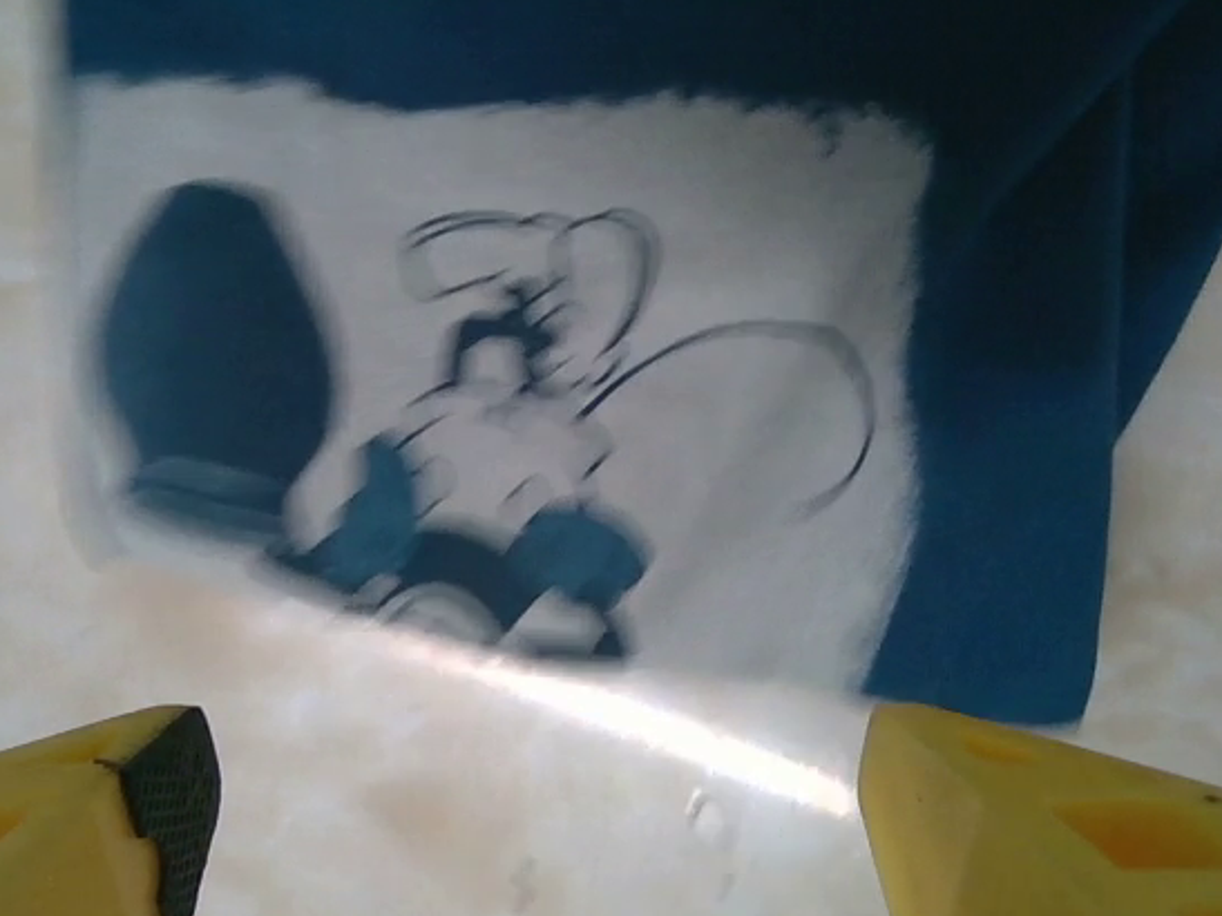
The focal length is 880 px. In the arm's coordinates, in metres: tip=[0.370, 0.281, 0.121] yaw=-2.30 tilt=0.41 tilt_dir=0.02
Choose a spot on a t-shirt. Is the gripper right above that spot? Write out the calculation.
T-shirt: at (613, 269)
Where the gripper would land: (651, 544)
Error right in the image ~ -0.008 m
Error up in the image ~ 0.051 m
Image right, in the arm's axes = (cos(yaw), sin(yaw)) = (cos(-2.30), sin(-2.30)) = (-0.666, -0.746)
Image up, in the arm's axes = (-sin(yaw), cos(yaw)) = (0.746, -0.666)
Move = error right * image right + error up * image up = -0.008 * (-0.666, -0.746) + 0.051 * (0.746, -0.666) = (0.043, -0.028) m
Goal = tip + move = (0.370, 0.281) + (0.043, -0.028) = (0.413, 0.253) m
Length of the move = sqrt(0.043**2 + (-0.028)**2) = 0.051 m
Lined up (within 0.02 m)? 0.051 >= 0.02, so no
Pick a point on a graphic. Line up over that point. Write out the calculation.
Graphic: at (450, 552)
Where the gripper would land: (651, 544)
Error right in the image ~ -0.040 m
Error up in the image ~ -0.005 m
Image right, in the arm's axes = (cos(yaw), sin(yaw)) = (cos(-2.30), sin(-2.30)) = (-0.666, -0.746)
Image up, in the arm's axes = (-sin(yaw), cos(yaw)) = (0.746, -0.666)
Move = error right * image right + error up * image up = -0.040 * (-0.666, -0.746) + (-0.005) * (0.746, -0.666) = (0.023, 0.033) m
Goal = tip + move = (0.370, 0.281) + (0.023, 0.033) = (0.393, 0.314) m
Length of the move = sqrt(0.023**2 + 0.033**2) = 0.040 m
Already lined up (within 0.02 m)? 0.040 >= 0.02, so no
